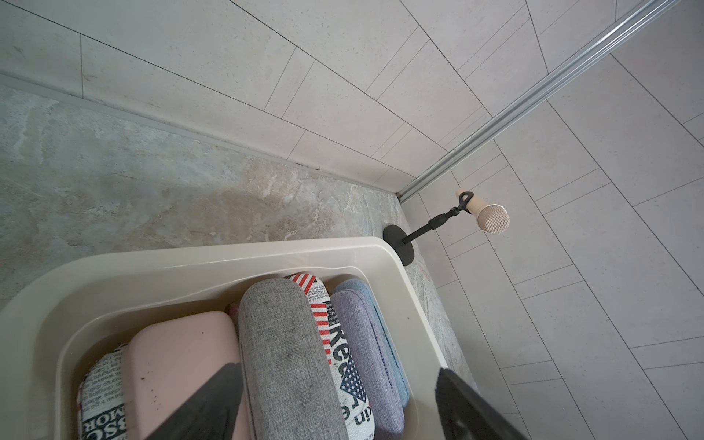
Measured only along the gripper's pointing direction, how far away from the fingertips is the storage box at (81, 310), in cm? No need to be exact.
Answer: Around 4 centimetres
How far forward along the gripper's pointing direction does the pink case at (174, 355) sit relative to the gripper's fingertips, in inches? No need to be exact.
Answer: Around 2 inches
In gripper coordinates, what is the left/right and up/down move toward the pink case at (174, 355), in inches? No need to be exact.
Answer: 4 inches to the left / 2 inches down
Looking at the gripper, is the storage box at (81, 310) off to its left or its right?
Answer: Left
